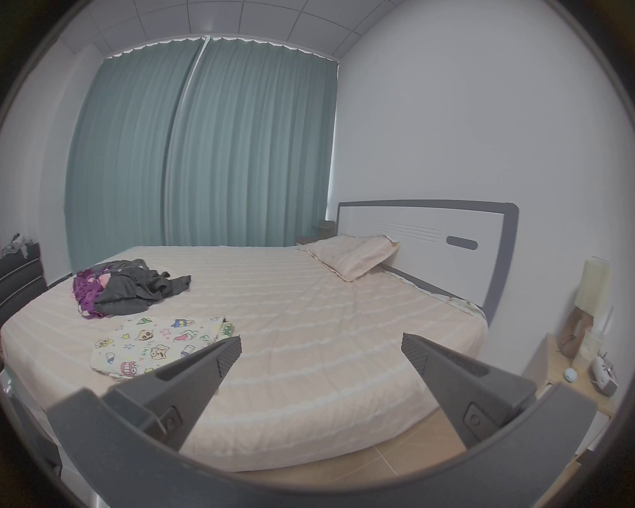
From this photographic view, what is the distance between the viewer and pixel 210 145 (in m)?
1.342

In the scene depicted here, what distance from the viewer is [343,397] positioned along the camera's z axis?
264 millimetres

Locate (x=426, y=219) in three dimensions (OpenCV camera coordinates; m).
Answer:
(0.573, -0.181, 0.795)

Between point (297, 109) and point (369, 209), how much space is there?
1446 millimetres

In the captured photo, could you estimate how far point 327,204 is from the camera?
201.7cm

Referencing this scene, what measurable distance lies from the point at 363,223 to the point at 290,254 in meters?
0.627

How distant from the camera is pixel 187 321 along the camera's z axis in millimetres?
379

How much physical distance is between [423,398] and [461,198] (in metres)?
0.798

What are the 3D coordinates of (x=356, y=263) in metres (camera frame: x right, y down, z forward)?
(0.215, 0.047, 0.921)

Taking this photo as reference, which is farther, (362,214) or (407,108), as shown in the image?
(362,214)

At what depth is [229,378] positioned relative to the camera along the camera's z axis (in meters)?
0.269

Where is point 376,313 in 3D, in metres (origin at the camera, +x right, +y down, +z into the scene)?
(0.208, 0.208, 0.570)

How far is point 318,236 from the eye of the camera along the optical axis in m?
2.065

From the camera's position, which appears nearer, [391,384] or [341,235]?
[391,384]

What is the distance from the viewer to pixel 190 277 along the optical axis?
64.4cm

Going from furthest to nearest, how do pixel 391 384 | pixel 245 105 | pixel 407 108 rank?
pixel 245 105
pixel 407 108
pixel 391 384

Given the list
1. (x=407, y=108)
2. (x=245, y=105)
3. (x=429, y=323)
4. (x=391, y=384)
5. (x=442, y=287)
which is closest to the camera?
(x=391, y=384)

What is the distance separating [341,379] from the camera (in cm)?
30.4

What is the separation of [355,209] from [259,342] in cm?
130.2

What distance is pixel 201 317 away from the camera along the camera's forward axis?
440 millimetres

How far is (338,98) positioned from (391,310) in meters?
2.384

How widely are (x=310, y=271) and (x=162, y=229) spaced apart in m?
1.587

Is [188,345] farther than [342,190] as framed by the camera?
No
